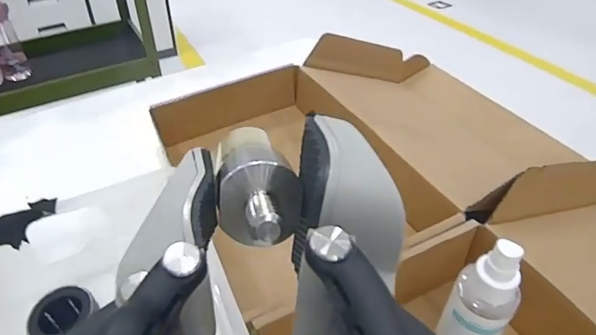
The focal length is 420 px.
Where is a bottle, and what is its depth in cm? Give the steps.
Pixel: (482, 305)
Endpoints: (456, 282), (515, 311)
Size in pixels = sqrt((515 - 456)^2 + (311 - 282)^2) = 66 px
Actual size ≈ 4.0 cm
Distance = focal length * actual size / size in pixels = 420 * 4.0 / 66 = 25.5 cm
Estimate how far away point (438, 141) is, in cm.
47.4
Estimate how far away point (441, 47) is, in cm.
206.0
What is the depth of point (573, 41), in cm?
207.1
